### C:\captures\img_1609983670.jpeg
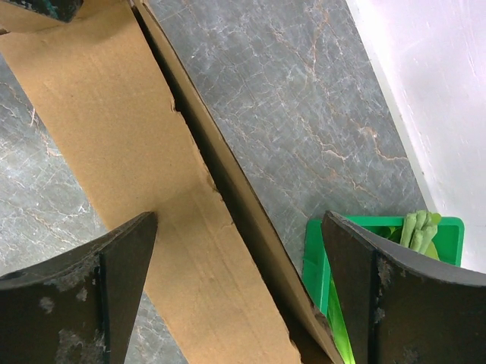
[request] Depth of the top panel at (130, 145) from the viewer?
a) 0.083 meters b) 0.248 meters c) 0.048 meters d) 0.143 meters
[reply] d)
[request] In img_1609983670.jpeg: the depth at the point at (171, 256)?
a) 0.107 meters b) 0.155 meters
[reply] b)
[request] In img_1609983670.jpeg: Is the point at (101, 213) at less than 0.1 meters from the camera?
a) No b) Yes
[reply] a)
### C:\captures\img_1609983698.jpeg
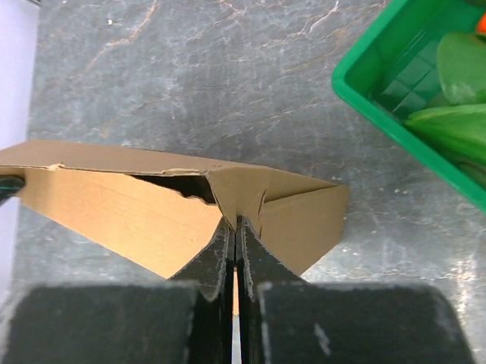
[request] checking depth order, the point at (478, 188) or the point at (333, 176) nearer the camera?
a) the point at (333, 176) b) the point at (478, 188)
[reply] b)
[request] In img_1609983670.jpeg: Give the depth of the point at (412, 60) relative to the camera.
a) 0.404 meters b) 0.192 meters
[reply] a)
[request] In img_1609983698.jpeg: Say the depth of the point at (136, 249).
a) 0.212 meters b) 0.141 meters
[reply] a)
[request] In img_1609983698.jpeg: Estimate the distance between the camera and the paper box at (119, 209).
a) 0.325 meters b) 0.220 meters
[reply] b)
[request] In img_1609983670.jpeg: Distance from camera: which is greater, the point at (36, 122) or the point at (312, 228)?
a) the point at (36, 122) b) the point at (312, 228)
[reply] b)
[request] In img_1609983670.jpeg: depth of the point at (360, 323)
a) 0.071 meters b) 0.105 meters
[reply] b)
